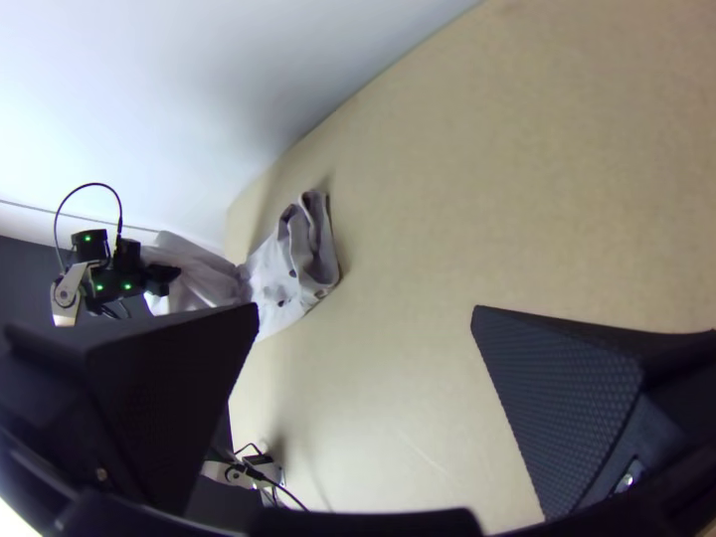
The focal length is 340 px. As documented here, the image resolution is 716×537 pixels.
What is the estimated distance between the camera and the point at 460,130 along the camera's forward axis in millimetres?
347

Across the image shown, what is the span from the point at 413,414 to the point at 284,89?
0.535 m

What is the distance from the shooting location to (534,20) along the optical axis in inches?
10.39

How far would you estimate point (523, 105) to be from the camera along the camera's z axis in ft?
0.935

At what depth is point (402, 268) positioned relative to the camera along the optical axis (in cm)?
40.5

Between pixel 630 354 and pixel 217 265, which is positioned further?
pixel 217 265

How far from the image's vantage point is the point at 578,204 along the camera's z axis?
245 millimetres

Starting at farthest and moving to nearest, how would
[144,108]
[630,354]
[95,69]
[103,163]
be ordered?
[103,163] → [144,108] → [95,69] → [630,354]

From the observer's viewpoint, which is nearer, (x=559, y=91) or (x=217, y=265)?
(x=559, y=91)

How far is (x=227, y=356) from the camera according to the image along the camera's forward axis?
0.281 ft

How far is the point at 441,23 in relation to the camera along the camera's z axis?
39.5 cm

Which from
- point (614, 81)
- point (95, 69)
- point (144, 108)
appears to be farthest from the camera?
point (144, 108)

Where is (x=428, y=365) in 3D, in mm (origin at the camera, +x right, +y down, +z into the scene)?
(76, 108, 362)

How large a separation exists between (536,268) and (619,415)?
260 millimetres

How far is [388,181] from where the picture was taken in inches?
17.08

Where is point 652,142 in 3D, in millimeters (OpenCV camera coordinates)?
(241, -93, 186)

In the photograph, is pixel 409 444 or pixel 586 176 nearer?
pixel 586 176

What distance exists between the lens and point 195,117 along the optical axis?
21.69 inches

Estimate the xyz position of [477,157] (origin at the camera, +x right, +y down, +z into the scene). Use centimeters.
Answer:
(12.6, -11.4, 32.9)

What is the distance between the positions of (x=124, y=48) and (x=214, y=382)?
1.794 ft

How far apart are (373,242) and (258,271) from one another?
1.151 feet

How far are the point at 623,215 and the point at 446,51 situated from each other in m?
0.303

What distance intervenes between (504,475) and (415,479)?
123 millimetres
